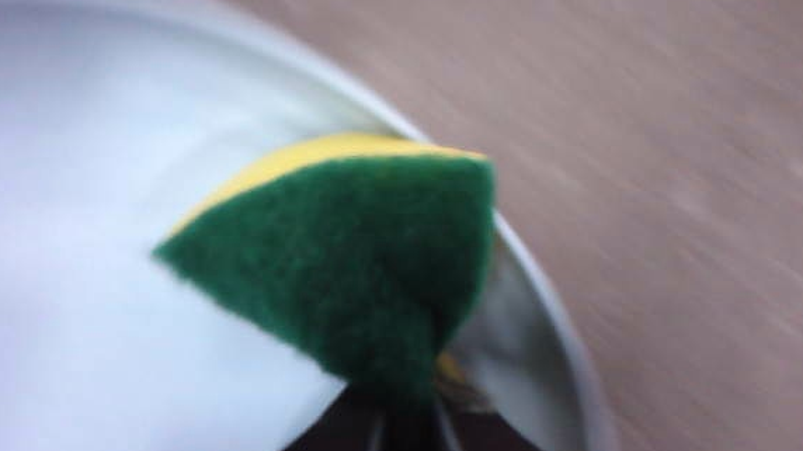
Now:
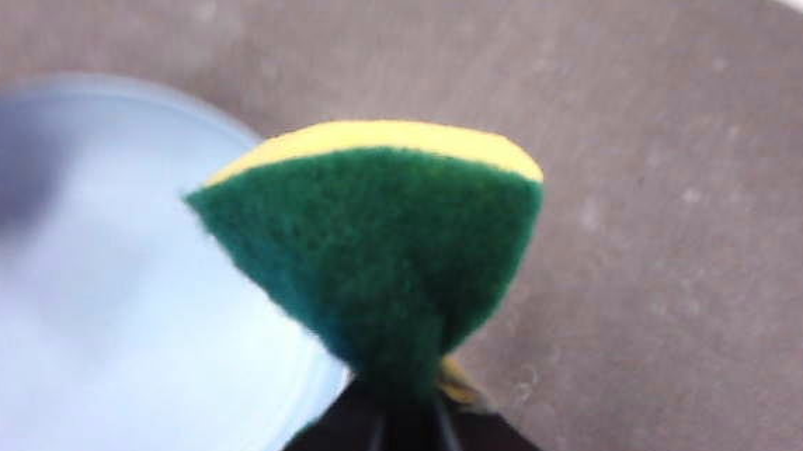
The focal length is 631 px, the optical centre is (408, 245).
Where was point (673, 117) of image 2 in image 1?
[779, 70]
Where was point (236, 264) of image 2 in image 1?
moved
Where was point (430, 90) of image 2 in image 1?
[486, 28]
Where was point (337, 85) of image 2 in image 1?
[372, 18]
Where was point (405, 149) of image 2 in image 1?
moved
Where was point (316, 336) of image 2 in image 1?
moved
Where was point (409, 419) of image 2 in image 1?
on the gripper
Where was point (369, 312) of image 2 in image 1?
moved
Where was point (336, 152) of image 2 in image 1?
moved
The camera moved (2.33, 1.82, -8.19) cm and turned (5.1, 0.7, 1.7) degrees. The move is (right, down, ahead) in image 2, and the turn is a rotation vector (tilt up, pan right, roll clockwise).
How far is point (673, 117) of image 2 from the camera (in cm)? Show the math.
In image 1: (779, 70)
Lens distortion: small
Corrected for the turn = (779, 70) rotated by (-5.1, -0.7, -1.7) degrees = (757, 120)
Shift in x = 757 − 673 = 84 px
Pixels from centre = 757 − 408 = 349 px
Depth = (focal length × move right − pixels from centre × move ahead) ÷ shift = (631 × 2.33 − 349 × (-8.19)) ÷ 84 = (1470.23 − (-2858.31)) ÷ 84 = 4328.54 ÷ 84 = 51.5 cm
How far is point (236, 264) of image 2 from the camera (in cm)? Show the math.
In image 1: it moved, so can't triangulate
Depth by eye ≈ 10.1 cm
